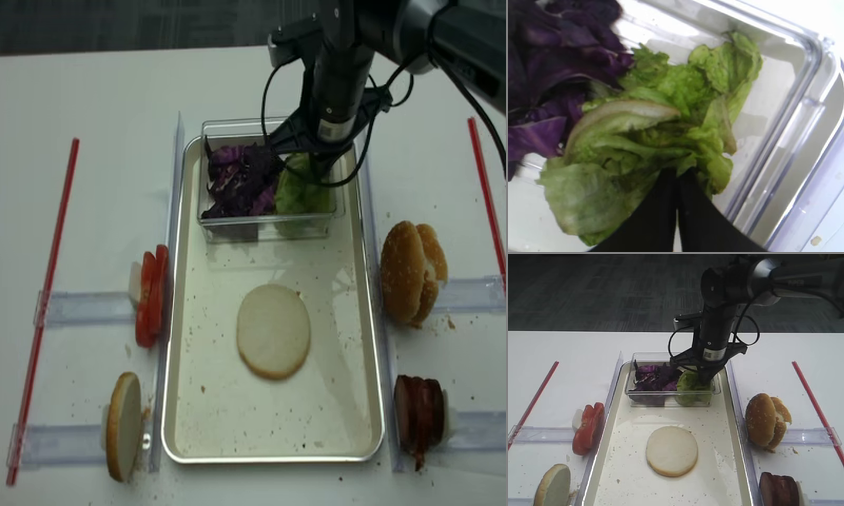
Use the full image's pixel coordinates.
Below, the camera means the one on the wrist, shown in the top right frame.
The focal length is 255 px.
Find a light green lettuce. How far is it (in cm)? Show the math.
Pixel: (666, 132)
Edges: (539, 177), (750, 91)
Span in the image = √((750 − 539)² + (177 − 91)²) = 228 px
Real span ≈ 10.6 cm
Distance from the camera = focal length × real span ÷ span in the image = 255 × 10.6 ÷ 228 = 11.9 cm
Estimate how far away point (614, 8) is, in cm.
12.6
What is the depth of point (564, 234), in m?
0.168
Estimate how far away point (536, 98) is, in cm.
10.5
